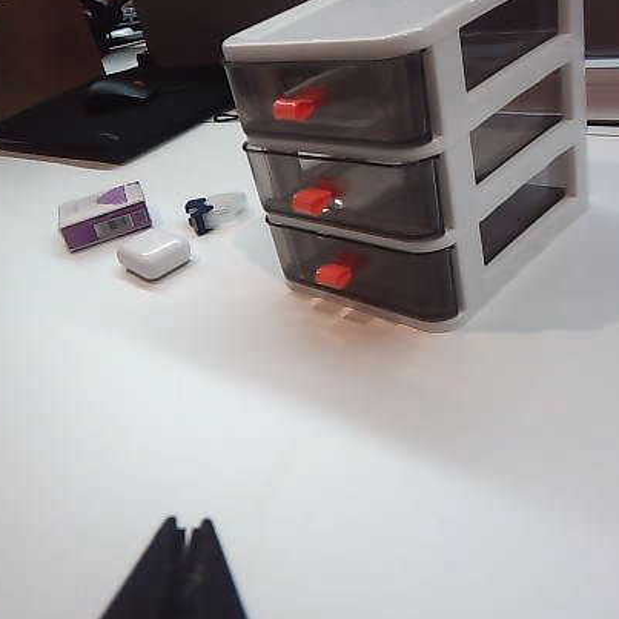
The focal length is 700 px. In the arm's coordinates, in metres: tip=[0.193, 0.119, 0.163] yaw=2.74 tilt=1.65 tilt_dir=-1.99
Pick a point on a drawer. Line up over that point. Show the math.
Drawer: pixel (418, 123)
Spot straight below the gripper: below the picture
Gap right in the picture ≈ 0.074 m
Gap up in the picture ≈ 0.245 m
Picture right, in the arm's axes = (cos(yaw), sin(yaw)) = (cos(2.74), sin(2.74)) = (-0.920, 0.391)
Picture up, in the arm's axes = (-sin(yaw), cos(yaw)) = (-0.391, -0.920)
Move = gap right * picture right + gap up * picture up = 0.074 * (-0.920, 0.391) + 0.245 * (-0.391, -0.920) = (-0.164, -0.196) m
New position = tip + move = (0.193, 0.119) + (-0.164, -0.196) = (0.029, -0.077) m
Distance to move = sqrt((-0.164)^2 + (-0.196)^2) = 0.256 m
Lined up before the move (within 0.02 m)? 0.256 >= 0.02, so no
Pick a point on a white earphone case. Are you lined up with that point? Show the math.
White earphone case: pixel (155, 258)
Spot straight below the gripper: below the picture
Gap right in the picture ≈ -0.099 m
Gap up in the picture ≈ 0.383 m
Picture right, in the arm's axes = (cos(yaw), sin(yaw)) = (cos(2.74), sin(2.74)) = (-0.920, 0.391)
Picture up, in the arm's axes = (-sin(yaw), cos(yaw)) = (-0.391, -0.920)
Move = gap right * picture right + gap up * picture up = -0.099 * (-0.920, 0.391) + 0.383 * (-0.391, -0.920) = (-0.059, -0.391) m
New position = tip + move = (0.193, 0.119) + (-0.059, -0.391) = (0.134, -0.272) m
Distance to move = sqrt((-0.059)^2 + (-0.391)^2) = 0.395 m
Lined up (within 0.02 m)? 0.395 >= 0.02, so no
